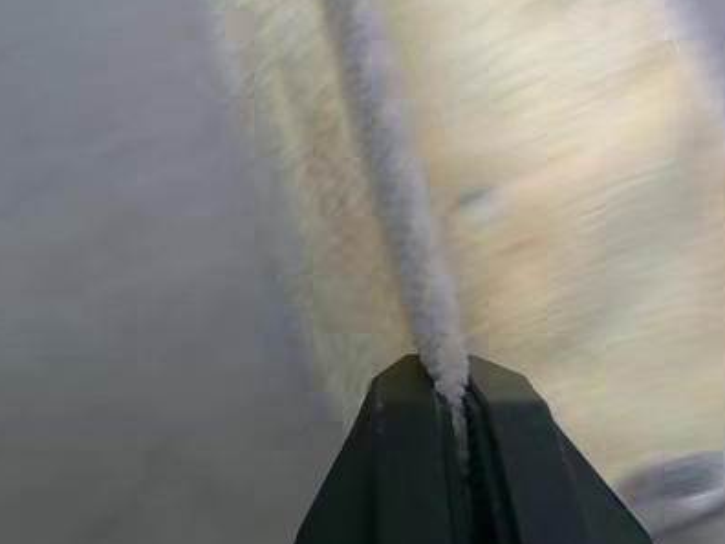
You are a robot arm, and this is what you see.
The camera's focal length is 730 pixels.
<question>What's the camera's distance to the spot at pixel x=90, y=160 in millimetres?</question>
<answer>185</answer>
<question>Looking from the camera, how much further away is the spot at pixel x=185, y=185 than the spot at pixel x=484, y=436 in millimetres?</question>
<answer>111</answer>
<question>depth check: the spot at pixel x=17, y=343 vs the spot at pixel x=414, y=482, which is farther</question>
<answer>spot at pixel x=17, y=343</answer>
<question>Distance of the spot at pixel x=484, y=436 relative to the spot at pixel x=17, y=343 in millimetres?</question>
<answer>129</answer>
